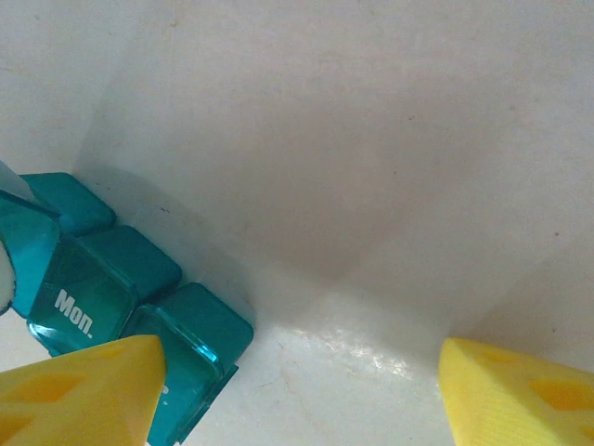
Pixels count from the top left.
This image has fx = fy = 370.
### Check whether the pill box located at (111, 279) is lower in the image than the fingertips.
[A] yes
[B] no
B

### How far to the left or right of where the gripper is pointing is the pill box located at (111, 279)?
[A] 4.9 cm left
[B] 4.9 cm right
A

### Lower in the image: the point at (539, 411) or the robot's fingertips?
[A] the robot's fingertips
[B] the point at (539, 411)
B

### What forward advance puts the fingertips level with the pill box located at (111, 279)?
0.9 cm

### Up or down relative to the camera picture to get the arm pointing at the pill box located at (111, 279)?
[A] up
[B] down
A

